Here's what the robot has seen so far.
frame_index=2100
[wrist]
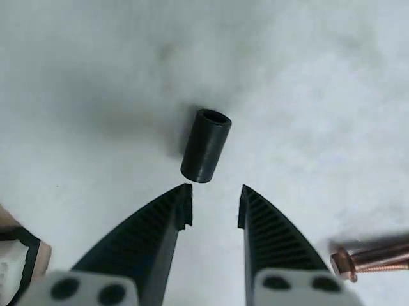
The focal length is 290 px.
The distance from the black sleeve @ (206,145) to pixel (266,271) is 73 mm.
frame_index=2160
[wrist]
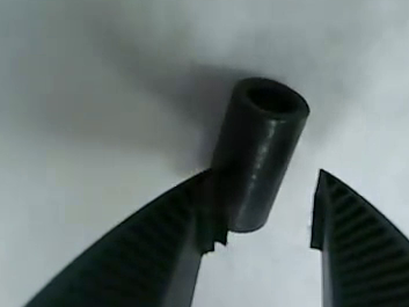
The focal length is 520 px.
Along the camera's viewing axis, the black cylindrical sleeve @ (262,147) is 117 mm out.
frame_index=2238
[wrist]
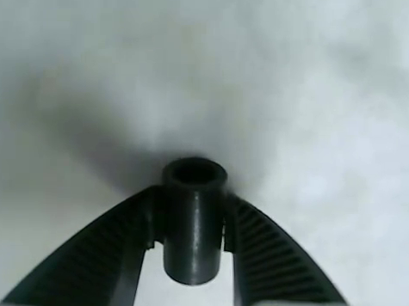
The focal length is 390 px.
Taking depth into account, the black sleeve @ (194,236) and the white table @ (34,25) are 78 mm apart.
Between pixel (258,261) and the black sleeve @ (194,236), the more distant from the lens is the black sleeve @ (194,236).
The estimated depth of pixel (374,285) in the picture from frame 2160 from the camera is 92 mm.
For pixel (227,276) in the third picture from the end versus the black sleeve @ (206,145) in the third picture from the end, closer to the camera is the black sleeve @ (206,145) in the third picture from the end.
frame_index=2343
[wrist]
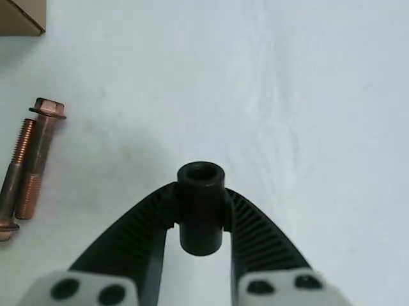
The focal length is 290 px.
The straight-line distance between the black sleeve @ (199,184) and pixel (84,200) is 100 mm.
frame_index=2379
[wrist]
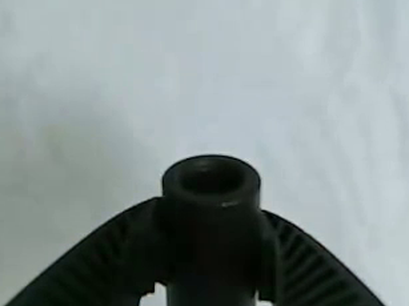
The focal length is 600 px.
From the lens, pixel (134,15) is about 185 mm away.
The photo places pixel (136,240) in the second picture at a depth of 109 mm.
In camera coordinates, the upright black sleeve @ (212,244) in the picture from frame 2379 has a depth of 121 mm.
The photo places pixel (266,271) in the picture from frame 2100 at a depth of 79 mm.
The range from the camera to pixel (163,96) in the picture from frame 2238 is 118 mm.
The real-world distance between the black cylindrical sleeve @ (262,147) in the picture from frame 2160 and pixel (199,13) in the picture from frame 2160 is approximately 33 mm.
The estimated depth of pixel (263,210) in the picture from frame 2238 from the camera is 139 mm.
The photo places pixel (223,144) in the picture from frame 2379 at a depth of 183 mm.
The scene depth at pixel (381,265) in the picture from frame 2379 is 179 mm.
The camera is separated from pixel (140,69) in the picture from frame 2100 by 135 mm.
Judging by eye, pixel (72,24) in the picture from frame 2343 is 187 mm from the camera.
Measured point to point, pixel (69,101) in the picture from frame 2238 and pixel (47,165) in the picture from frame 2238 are 27 mm apart.
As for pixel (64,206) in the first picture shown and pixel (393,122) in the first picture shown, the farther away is pixel (64,206) in the first picture shown.
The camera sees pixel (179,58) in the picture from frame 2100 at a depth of 132 mm.
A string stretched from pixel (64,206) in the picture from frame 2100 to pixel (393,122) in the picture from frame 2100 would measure 189 mm.
